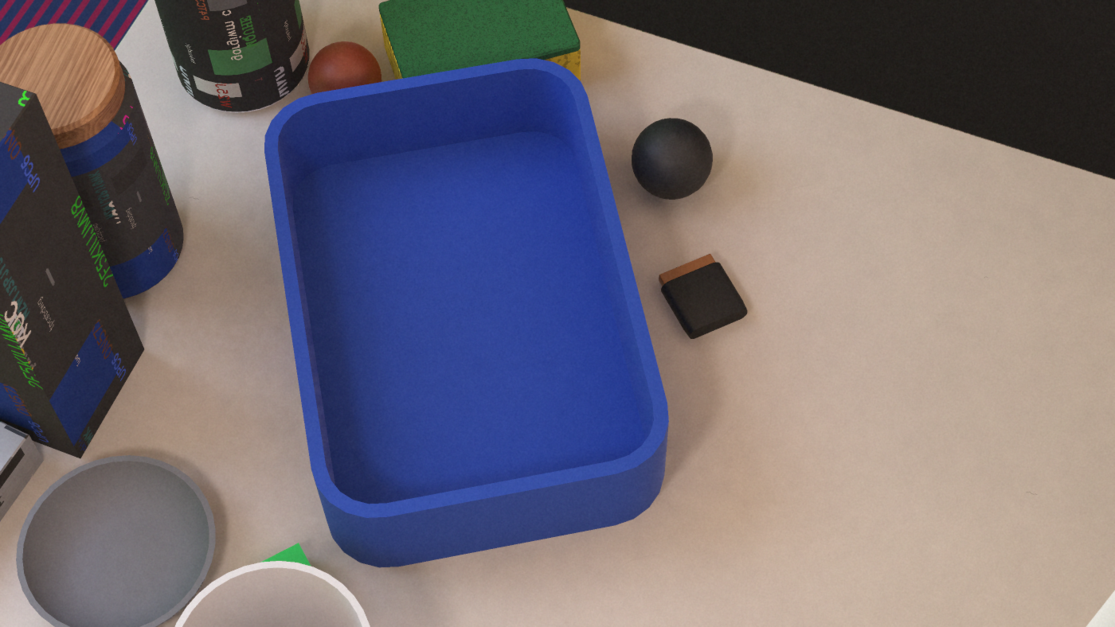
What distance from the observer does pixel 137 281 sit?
95.2 centimetres

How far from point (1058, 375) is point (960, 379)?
5.0 cm

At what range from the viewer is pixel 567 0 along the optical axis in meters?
1.487

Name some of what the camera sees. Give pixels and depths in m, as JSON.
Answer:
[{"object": "jar", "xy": [102, 146], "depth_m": 0.858}]

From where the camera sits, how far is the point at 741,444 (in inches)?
36.20

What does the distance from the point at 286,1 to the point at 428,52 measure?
7.9 cm

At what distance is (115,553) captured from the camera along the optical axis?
891 millimetres

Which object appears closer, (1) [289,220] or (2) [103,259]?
(2) [103,259]

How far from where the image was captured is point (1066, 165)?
1.000 meters

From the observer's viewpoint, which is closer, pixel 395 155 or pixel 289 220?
pixel 289 220

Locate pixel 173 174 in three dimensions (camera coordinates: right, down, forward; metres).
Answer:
(-0.207, -0.075, 1.006)

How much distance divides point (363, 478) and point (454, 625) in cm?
8.8

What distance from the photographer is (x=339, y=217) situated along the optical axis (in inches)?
38.85

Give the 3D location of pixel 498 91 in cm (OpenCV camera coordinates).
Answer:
(-3.1, -11.7, 97.8)

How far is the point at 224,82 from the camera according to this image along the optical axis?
0.998 m

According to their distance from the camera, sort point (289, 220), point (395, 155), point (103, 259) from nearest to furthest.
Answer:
point (103, 259) → point (289, 220) → point (395, 155)

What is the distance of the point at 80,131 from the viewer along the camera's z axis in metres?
0.845

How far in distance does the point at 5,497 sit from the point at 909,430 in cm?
44.2
